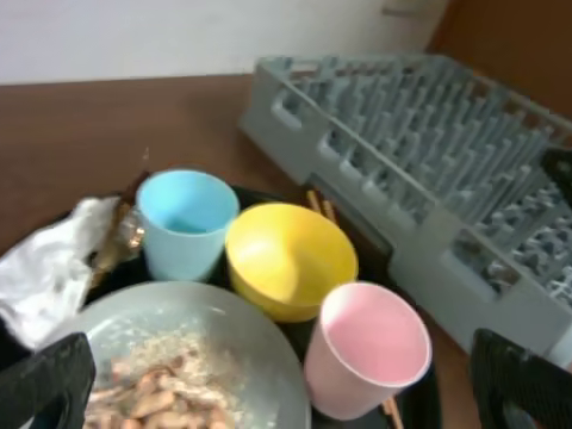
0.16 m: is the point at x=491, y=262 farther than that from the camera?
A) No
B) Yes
B

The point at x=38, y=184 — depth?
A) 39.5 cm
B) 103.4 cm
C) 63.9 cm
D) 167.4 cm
A

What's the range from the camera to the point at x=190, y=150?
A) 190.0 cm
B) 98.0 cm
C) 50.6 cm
C

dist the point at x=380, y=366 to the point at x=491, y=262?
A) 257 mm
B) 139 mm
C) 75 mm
B

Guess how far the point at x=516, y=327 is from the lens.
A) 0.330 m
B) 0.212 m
A

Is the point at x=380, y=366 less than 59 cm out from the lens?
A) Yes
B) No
A

